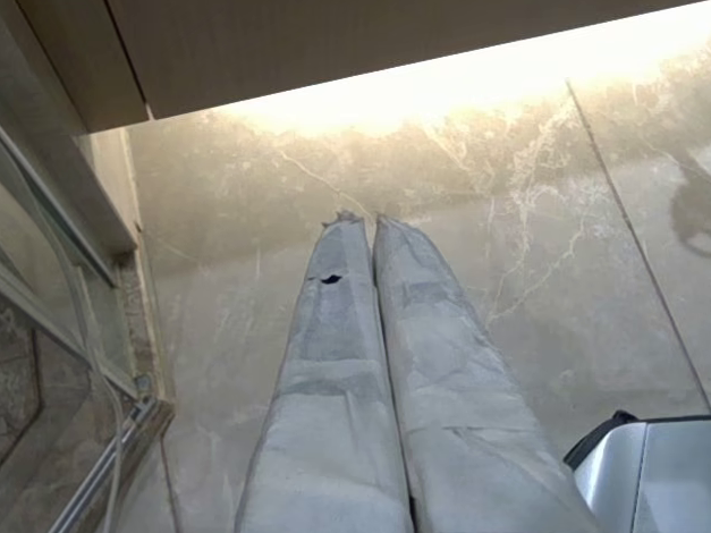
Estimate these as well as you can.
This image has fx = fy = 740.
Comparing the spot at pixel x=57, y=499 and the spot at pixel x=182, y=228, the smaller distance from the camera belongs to the spot at pixel x=57, y=499.
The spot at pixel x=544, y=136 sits 0.93 meters from the camera.
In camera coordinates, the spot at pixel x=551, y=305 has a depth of 0.85 meters.
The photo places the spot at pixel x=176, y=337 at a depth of 0.81 meters.
